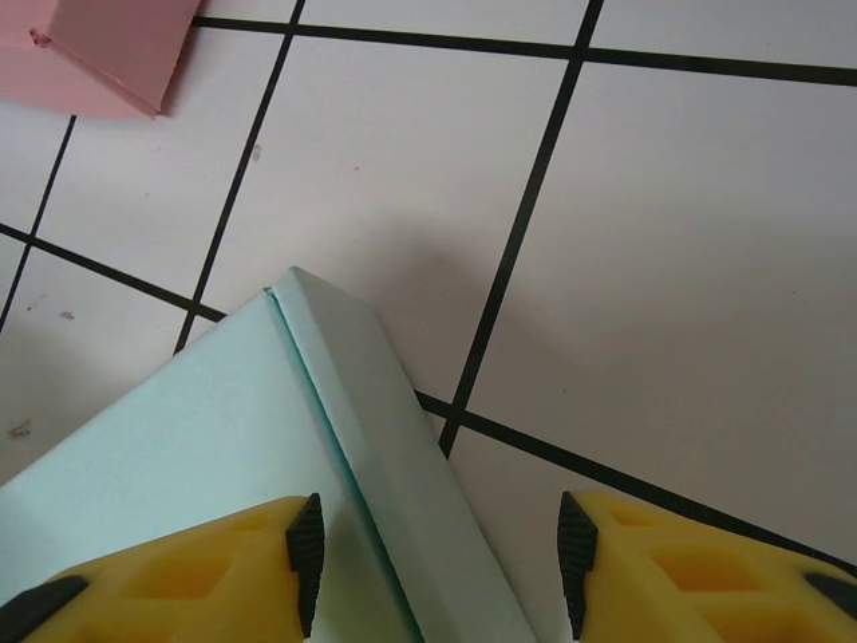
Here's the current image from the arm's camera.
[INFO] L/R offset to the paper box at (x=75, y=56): 11.1 centimeters to the left
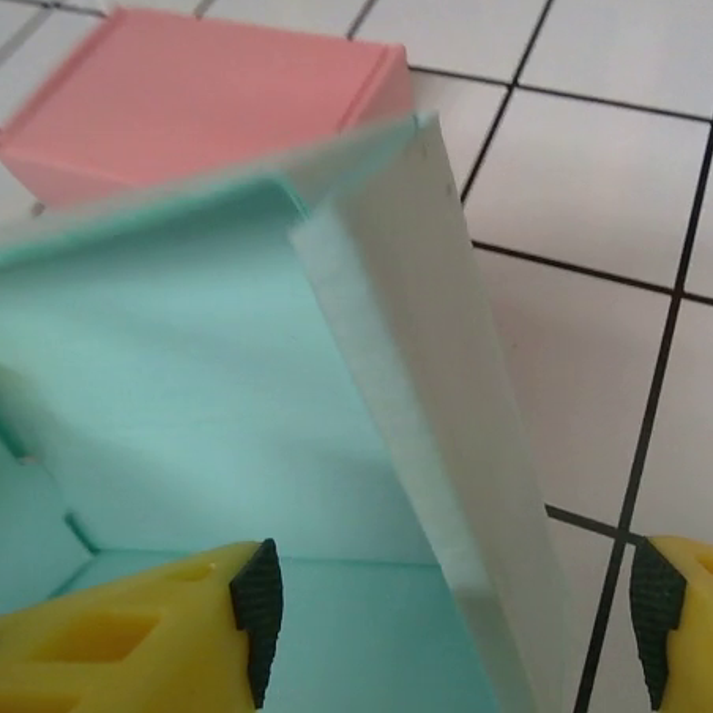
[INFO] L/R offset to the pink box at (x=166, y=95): 12.2 centimeters to the left
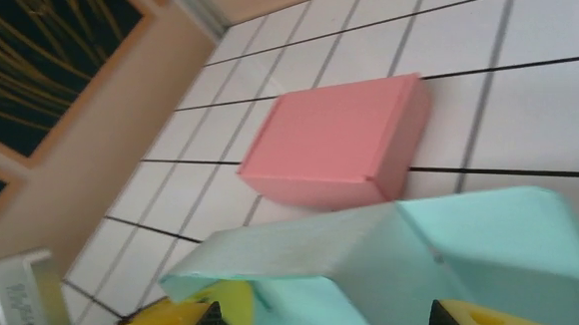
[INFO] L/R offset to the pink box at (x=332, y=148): 1.0 centimeters to the right
